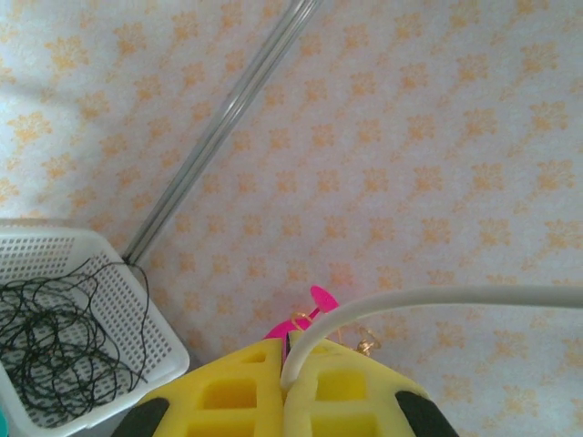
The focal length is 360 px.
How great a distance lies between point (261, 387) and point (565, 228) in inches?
26.20

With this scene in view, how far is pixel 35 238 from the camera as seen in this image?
2.020 feet

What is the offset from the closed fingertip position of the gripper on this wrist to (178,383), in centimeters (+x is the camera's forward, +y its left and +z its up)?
(-2.7, 2.2, 0.4)

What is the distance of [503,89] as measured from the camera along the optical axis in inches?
23.19

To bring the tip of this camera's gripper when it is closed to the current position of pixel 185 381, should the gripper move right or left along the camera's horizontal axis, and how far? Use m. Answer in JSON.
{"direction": "left", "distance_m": 0.020}

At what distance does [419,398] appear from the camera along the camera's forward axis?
60 millimetres

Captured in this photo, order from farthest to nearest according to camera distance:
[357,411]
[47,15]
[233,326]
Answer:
[233,326] > [47,15] > [357,411]

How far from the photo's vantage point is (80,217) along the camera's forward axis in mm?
714

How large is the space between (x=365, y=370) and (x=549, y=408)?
70.8cm

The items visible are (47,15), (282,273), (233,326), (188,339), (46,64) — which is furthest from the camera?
(188,339)

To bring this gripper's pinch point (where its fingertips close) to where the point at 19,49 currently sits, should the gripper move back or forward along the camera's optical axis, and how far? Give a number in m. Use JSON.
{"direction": "forward", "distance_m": 0.348}

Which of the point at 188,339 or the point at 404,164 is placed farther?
the point at 188,339

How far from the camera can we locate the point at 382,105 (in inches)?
26.51

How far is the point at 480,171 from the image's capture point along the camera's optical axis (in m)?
0.608

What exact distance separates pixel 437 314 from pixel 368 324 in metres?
0.128

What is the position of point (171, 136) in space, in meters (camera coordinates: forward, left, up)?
(0.735, 0.237, 0.171)

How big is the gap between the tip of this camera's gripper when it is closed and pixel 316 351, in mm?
16

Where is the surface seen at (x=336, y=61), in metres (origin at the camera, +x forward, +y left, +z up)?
(0.706, -0.098, 0.312)

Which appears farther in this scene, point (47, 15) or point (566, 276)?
point (566, 276)

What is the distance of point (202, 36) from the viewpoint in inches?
24.31

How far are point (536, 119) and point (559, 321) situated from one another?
32.6 centimetres

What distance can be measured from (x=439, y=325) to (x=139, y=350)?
0.538 meters

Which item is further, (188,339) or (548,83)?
(188,339)

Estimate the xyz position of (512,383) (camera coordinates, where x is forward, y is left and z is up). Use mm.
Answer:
(597, -379, -277)

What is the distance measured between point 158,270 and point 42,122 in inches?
18.33

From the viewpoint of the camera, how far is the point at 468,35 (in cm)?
60.8

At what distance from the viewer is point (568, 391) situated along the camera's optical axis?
0.566 meters
